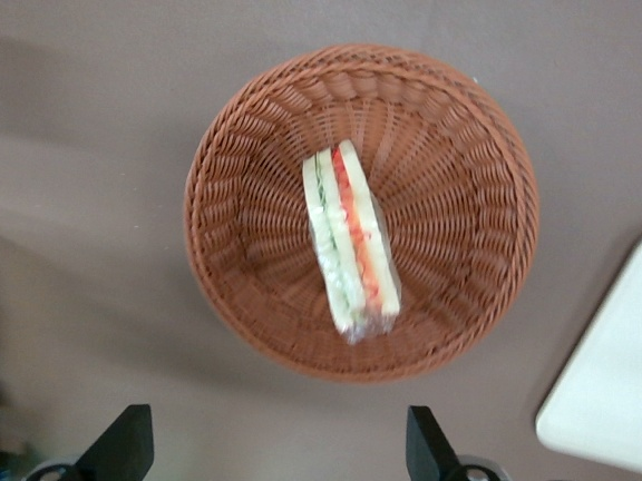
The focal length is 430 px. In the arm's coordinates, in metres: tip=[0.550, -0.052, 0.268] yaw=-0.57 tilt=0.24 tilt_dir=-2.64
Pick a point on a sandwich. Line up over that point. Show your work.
Sandwich: at (348, 251)
Going straight down, the gripper lands at: (323, 259)
Offset right in the image ≈ 0.018 m
Offset up in the image ≈ 0.008 m
Image right, in the arm's axes = (cos(yaw), sin(yaw)) = (cos(-0.57), sin(-0.57)) = (0.842, -0.540)
Image up, in the arm's axes = (-sin(yaw), cos(yaw)) = (0.540, 0.842)
Move = offset right × image right + offset up × image up = 0.018 × (0.842, -0.540) + 0.008 × (0.540, 0.842) = (0.019, -0.003) m
New position = tip + move = (0.550, -0.052) + (0.019, -0.003) = (0.569, -0.055) m
Distance to move = √(0.019² + (-0.003)²) = 0.019 m
Already lined up (within 0.02 m)? 0.019 < 0.02, so yes
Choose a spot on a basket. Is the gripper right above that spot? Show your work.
Basket: at (240, 223)
Going straight down, the gripper lands at: (323, 259)
Offset right in the image ≈ -0.088 m
Offset up in the image ≈ 0.002 m
Image right, in the arm's axes = (cos(yaw), sin(yaw)) = (cos(-0.57), sin(-0.57)) = (0.842, -0.540)
Image up, in the arm's axes = (-sin(yaw), cos(yaw)) = (0.540, 0.842)
Move = offset right × image right + offset up × image up = -0.088 × (0.842, -0.540) + 0.002 × (0.540, 0.842) = (-0.073, 0.049) m
New position = tip + move = (0.550, -0.052) + (-0.073, 0.049) = (0.477, -0.003) m
Distance to move = √((-0.073)² + 0.049²) = 0.088 m
Lined up (within 0.02 m)? 0.088 ≥ 0.02, so no
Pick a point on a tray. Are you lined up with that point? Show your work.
Tray: at (615, 380)
Going straight down, the gripper lands at: (323, 259)
Offset right in the image ≈ 0.297 m
Offset up in the image ≈ -0.161 m
Image right, in the arm's axes = (cos(yaw), sin(yaw)) = (cos(-0.57), sin(-0.57)) = (0.842, -0.540)
Image up, in the arm's axes = (-sin(yaw), cos(yaw)) = (0.540, 0.842)
Move = offset right × image right + offset up × image up = 0.297 × (0.842, -0.540) + (-0.161) × (0.540, 0.842) = (0.163, -0.296) m
New position = tip + move = (0.550, -0.052) + (0.163, -0.296) = (0.713, -0.348) m
Distance to move = √(0.163² + (-0.296)²) = 0.338 m
Lined up (within 0.02 m)? 0.338 ≥ 0.02, so no
